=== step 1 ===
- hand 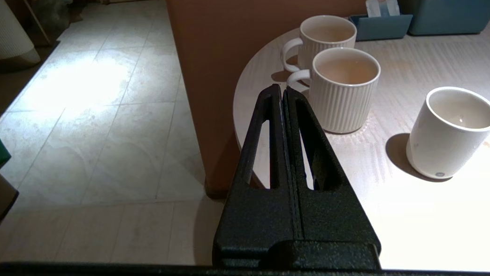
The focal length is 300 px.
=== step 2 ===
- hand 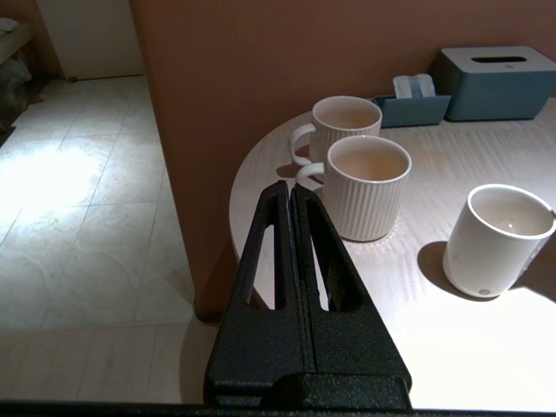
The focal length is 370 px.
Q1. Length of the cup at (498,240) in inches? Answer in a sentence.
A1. It's about 4.7 in long.

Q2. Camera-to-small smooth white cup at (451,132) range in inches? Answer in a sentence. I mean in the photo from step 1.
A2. That's 13.0 in.

